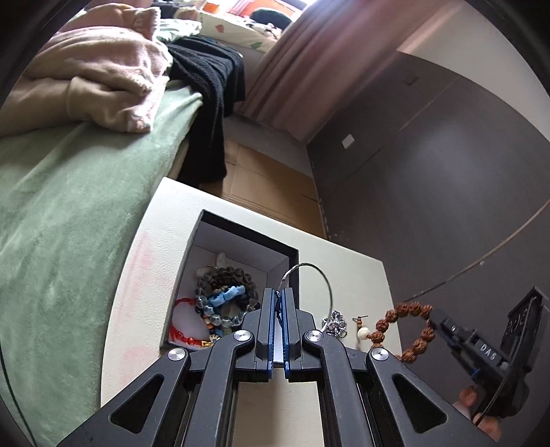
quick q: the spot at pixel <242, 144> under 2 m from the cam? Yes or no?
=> Yes
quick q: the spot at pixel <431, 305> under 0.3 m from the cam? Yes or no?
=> No
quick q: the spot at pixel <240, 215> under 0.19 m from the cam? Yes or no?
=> No
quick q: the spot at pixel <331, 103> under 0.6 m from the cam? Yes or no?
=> No
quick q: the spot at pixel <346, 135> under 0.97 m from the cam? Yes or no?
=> No
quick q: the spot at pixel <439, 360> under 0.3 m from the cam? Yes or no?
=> No
